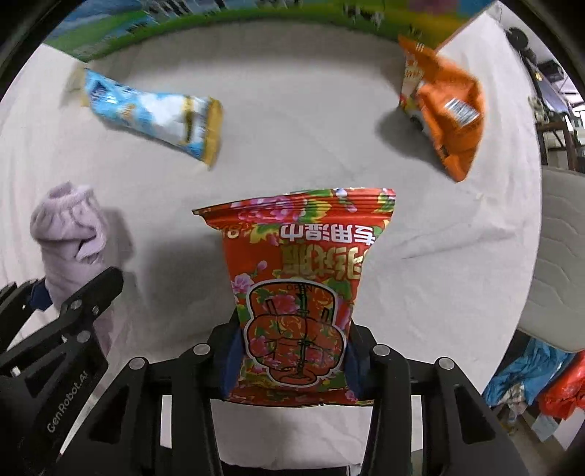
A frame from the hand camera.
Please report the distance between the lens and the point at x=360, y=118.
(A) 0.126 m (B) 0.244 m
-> (A)
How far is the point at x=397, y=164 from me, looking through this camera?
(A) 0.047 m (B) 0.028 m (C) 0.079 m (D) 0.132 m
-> (D)
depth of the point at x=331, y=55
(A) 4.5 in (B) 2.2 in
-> (A)
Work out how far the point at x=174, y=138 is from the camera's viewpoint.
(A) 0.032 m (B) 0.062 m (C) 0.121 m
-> (C)
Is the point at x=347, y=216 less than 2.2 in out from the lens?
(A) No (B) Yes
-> (A)
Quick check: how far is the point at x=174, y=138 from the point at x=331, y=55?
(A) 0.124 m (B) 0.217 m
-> (A)
